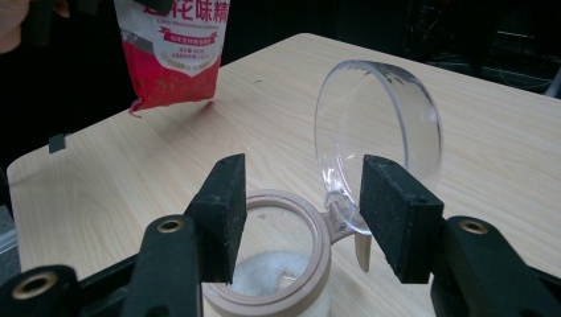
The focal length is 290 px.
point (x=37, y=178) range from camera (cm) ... 37.6
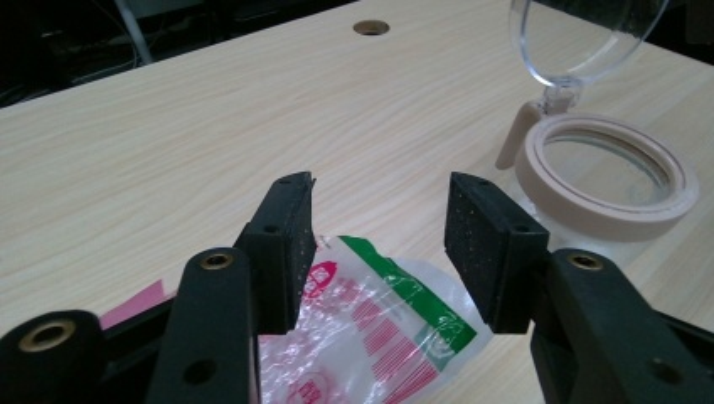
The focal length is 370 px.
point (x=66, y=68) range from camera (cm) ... 157.9
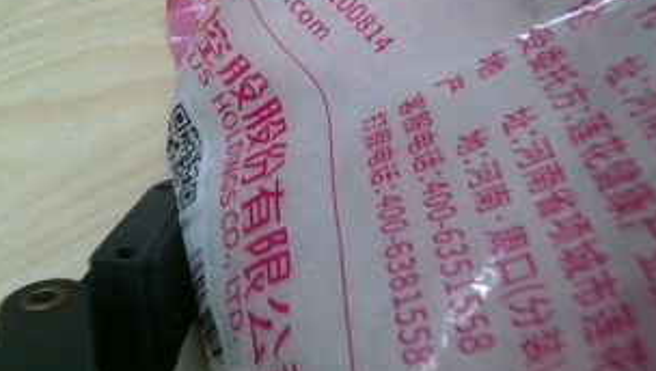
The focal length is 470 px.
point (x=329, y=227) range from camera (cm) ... 6.7
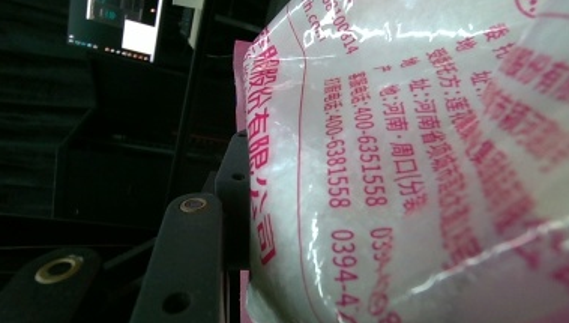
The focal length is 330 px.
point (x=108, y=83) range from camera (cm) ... 203.7
